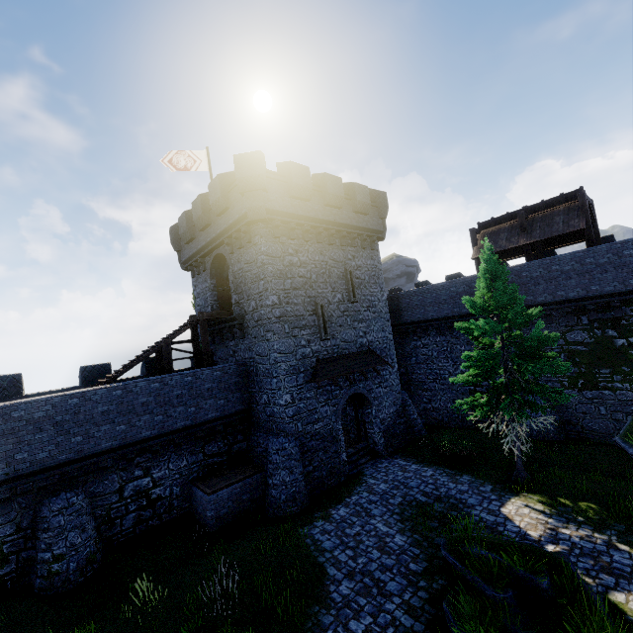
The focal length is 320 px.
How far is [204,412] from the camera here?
15883 mm

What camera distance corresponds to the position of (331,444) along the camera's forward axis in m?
16.9

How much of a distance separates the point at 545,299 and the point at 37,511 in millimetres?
26061

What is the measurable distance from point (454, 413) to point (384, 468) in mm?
9163

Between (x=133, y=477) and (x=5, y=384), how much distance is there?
288 inches

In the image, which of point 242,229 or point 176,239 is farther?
point 176,239

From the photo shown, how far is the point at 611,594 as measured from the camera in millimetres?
7895

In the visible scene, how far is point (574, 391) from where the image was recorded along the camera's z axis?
18.2m

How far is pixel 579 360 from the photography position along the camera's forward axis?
18.0 meters

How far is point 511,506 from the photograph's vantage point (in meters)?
12.1

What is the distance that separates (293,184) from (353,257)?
6.12 m

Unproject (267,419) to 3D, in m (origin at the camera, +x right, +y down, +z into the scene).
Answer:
(-2.55, 5.38, 16.47)

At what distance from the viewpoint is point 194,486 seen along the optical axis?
1498 centimetres

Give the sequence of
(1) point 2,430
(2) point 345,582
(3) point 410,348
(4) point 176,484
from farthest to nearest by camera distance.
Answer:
1. (3) point 410,348
2. (4) point 176,484
3. (1) point 2,430
4. (2) point 345,582

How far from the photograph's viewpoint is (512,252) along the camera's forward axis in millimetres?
23156

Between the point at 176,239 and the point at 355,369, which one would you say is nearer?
the point at 355,369

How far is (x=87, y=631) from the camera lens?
911cm

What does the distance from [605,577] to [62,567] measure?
16.9 meters

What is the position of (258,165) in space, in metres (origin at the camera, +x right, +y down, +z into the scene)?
(-2.79, -7.27, 15.26)

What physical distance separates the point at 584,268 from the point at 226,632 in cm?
2196

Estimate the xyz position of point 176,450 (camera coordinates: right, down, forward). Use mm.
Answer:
(-6695, 6411, 15141)

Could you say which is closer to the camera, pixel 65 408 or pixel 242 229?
pixel 65 408

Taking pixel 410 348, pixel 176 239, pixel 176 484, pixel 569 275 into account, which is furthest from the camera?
pixel 410 348
